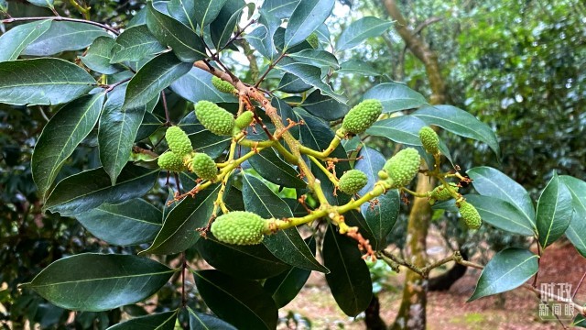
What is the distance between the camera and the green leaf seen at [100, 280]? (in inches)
About 17.6 in

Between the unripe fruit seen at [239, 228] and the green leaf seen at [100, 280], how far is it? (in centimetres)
About 16.4 cm

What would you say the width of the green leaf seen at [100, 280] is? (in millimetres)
About 36 mm

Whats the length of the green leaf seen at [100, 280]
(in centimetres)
About 9.6 cm

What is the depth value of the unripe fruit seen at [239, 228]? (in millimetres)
About 326 mm

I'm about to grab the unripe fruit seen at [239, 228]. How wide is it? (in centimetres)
About 1.6 cm

